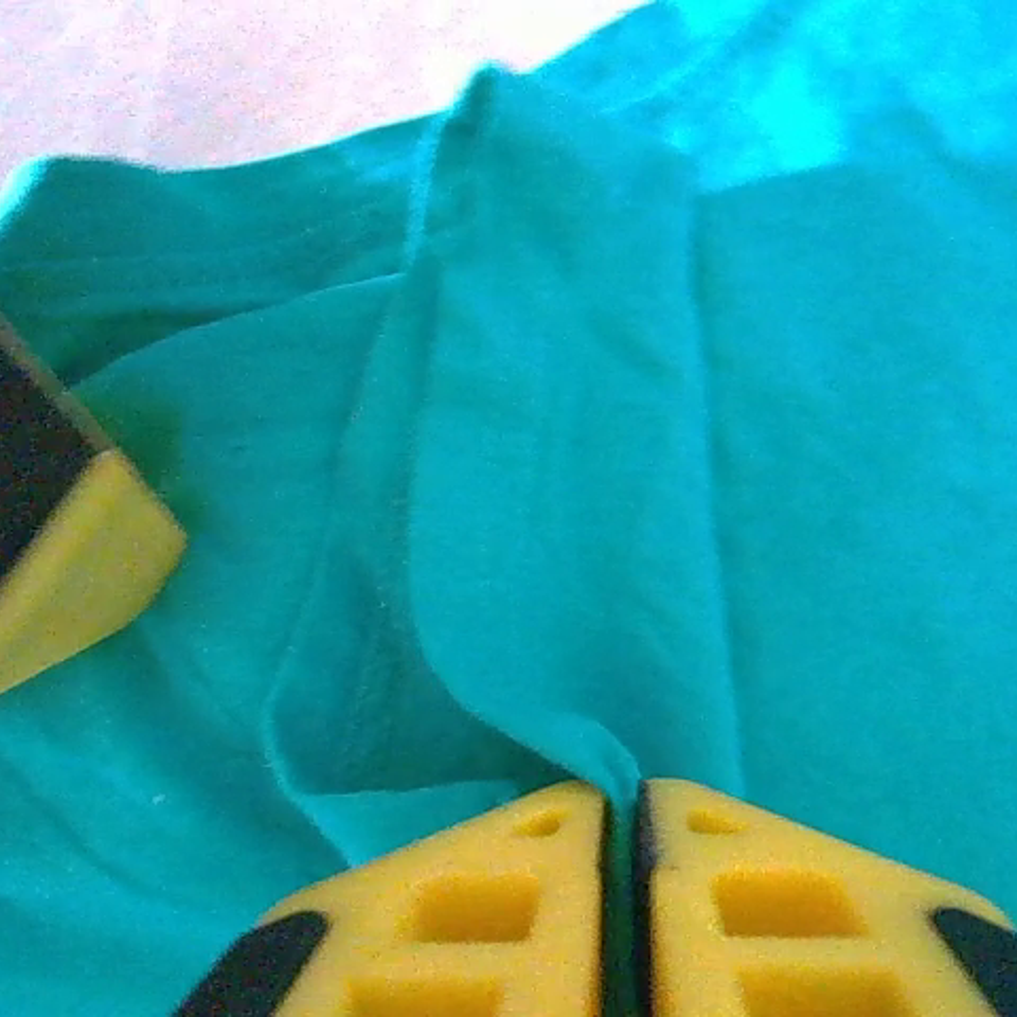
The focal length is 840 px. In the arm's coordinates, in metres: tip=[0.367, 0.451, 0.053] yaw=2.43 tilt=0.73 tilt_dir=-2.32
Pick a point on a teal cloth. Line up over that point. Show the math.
Teal cloth: at (772, 407)
Spot straight below the gripper: (620, 807)
Error right in the image ≈ 0.025 m
Error up in the image ≈ 0.060 m
Image right, in the arm's axes = (cos(yaw), sin(yaw)) = (cos(2.43), sin(2.43)) = (-0.757, 0.653)
Image up, in the arm's axes = (-sin(yaw), cos(yaw)) = (-0.653, -0.757)
Move = error right × image right + error up × image up = 0.025 × (-0.757, 0.653) + 0.060 × (-0.653, -0.757) = (-0.058, -0.029) m
Goal = tip + move = (0.367, 0.451) + (-0.058, -0.029) = (0.309, 0.422) m
Length of the move = √((-0.058)² + (-0.029)²) = 0.065 m
Lined up before the move (within 0.02 m)? 0.065 ≥ 0.02, so no
